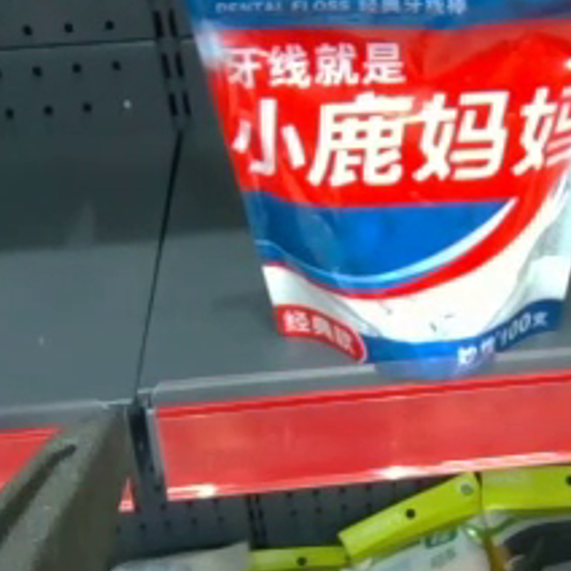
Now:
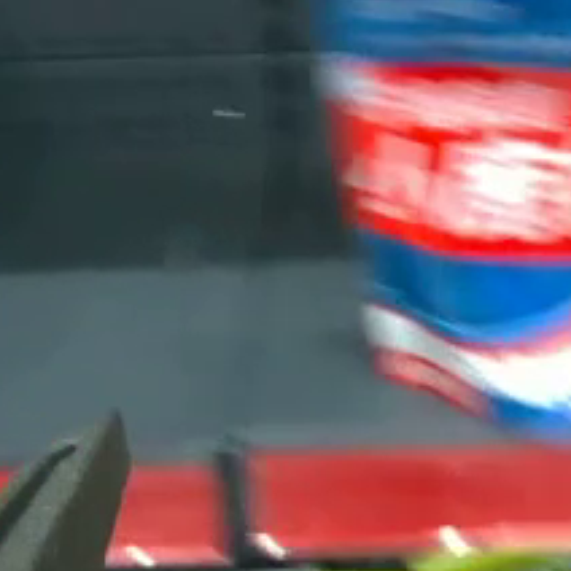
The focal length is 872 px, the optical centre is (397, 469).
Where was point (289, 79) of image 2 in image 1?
[179, 63]
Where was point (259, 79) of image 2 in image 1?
[152, 65]
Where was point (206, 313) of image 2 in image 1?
[108, 285]
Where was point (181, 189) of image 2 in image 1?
[78, 171]
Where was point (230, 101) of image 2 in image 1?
[121, 84]
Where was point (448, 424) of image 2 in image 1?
[341, 370]
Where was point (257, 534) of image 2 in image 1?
[170, 487]
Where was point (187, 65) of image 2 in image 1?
[76, 51]
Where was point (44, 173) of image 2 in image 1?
out of view
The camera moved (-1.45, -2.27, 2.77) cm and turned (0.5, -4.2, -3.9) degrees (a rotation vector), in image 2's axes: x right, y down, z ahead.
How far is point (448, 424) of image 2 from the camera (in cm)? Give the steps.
Match in image 1: (341, 370)
Lens distortion: small
Without the rotation = (341, 370) rotated by (-0.5, 4.2, 3.9) degrees = (412, 376)
Shift in y = 376 - 424 = -48 px
Pixels from centre = 376 - 469 = -93 px
Depth = (focal length * move down - pixels from centre * move ahead) / shift = (872 * (-2.27) - (-93) * 2.77) / (-48) = (-1979.44 - (-257.61)) / (-48) = -1721.83 / (-48) = 35.9 cm
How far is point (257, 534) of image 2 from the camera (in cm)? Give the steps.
Match in image 1: (170, 487)
Lens distortion: small
Without the rotation = (170, 487) rotated by (-0.5, 4.2, 3.9) degrees = (236, 481)
Shift in y = 481 - 534 = -53 px
Pixels from centre = 481 - 469 = 12 px
Depth = (focal length * move down - pixels from centre * move ahead) / shift = (872 * (-2.27) - 12 * 2.77) / (-53) = (-1979.44 - 33.24) / (-53) = -2012.68 / (-53) = 38.0 cm
